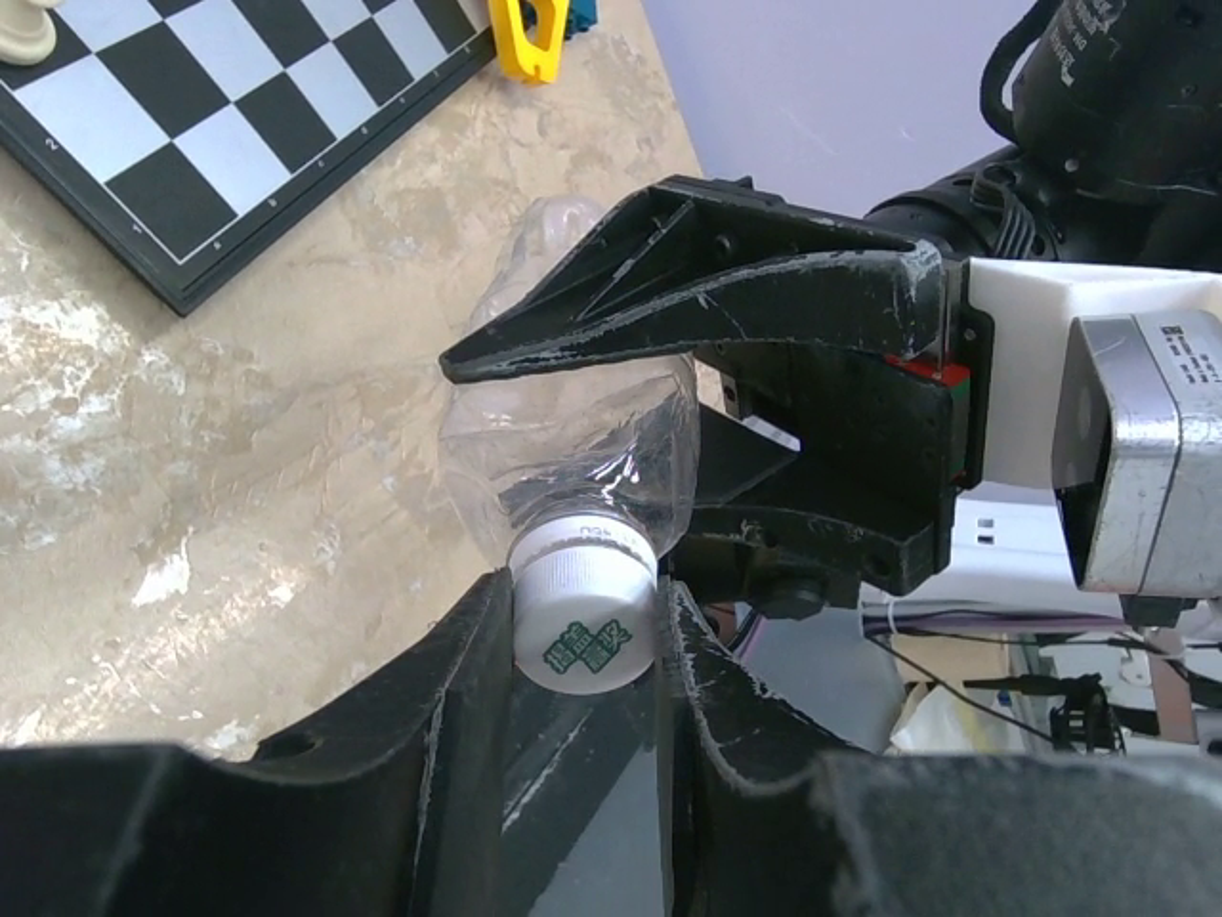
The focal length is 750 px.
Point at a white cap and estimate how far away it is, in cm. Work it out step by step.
Location: (583, 572)
Edges: (582, 516), (582, 694)
Size in pixels = 694 - 516 = 178 px
Actual size ~ 3.5 cm
Distance from the camera = focal length * actual size / size in pixels = 750 * 3.5 / 178 = 14.7 cm
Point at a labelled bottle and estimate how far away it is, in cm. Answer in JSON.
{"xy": [566, 467], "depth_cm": 16.3}
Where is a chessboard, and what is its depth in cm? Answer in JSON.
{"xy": [188, 125], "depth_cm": 29.7}
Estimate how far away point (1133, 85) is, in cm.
17.2
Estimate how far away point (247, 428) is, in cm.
32.1
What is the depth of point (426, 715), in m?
0.08
